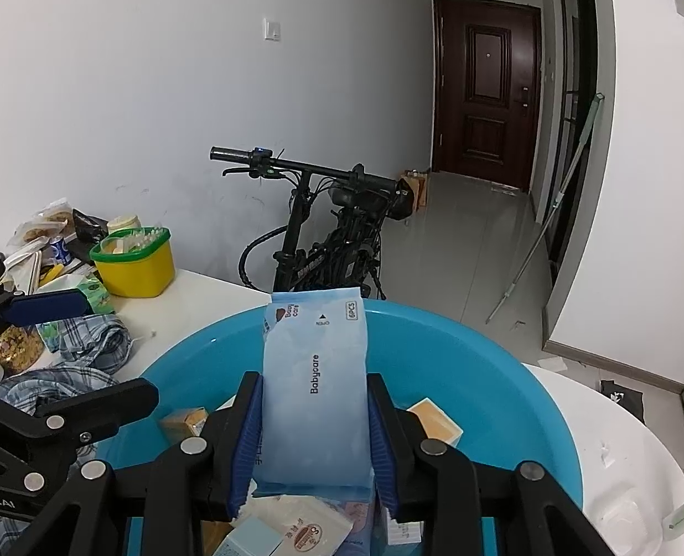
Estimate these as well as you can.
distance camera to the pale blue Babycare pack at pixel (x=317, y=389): 10.9 cm
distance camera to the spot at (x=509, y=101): 304.2 cm
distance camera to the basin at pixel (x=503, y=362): 26.7 cm
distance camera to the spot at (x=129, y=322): 44.7 cm
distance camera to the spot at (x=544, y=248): 235.1 cm
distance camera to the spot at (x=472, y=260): 215.9 cm
